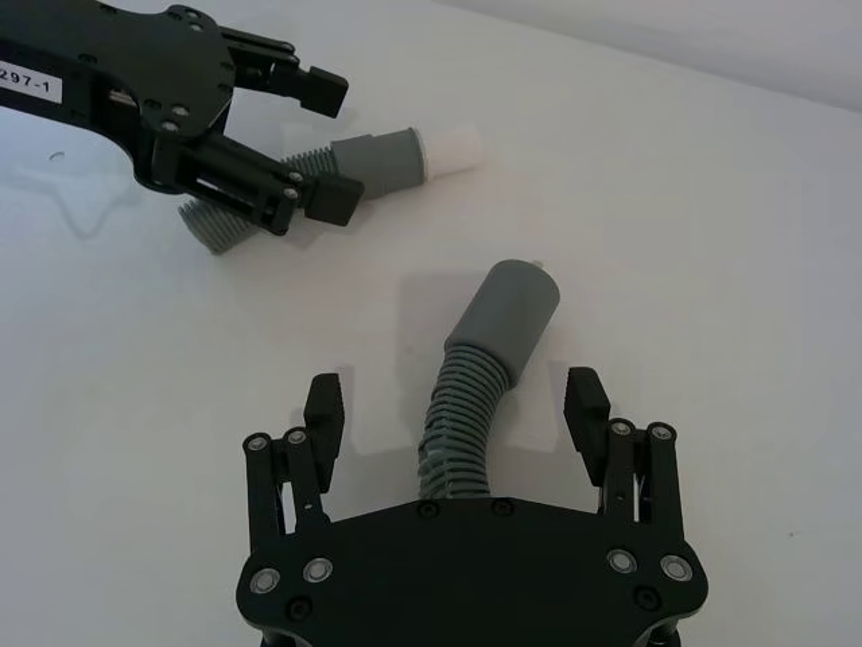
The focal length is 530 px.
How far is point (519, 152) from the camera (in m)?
0.256
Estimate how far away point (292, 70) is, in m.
0.216
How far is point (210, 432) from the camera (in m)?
0.195
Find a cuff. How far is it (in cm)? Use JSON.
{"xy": [519, 309], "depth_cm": 17.5}
